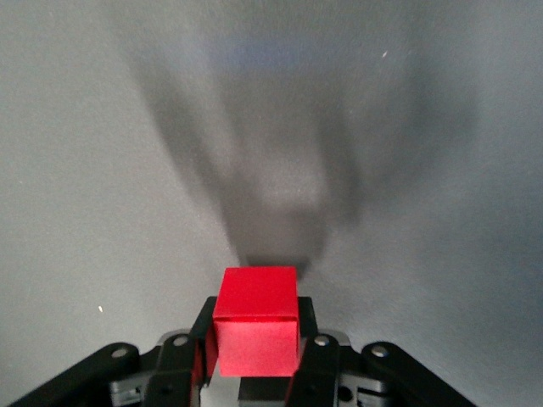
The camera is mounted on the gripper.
I'd like the distance from the camera to the spot at pixel (466,32). Round it.

Roughly 0.12 metres.

I wonder if the spot at pixel (248,24) is further away from the camera than the spot at pixel (266,277).

No.

What's the distance from my viewpoint to the spot at pixel (82,14)? Round it.

Depth: 0.13 metres.

ok so the spot at pixel (8,227) and the spot at pixel (292,82), which one is further away from the camera in this shot

The farther one is the spot at pixel (8,227).

The spot at pixel (248,24) and the spot at pixel (466,32): distance? Round it.

They're about 0.08 metres apart.

Calculate the distance from the spot at pixel (8,227) to the spot at pixel (385,32). Round it.

Estimated: 0.21 metres.

Roughly how far is the spot at pixel (82,14) from the spot at pixel (266,277) in the actual scene? Round it.

Just about 0.13 metres.

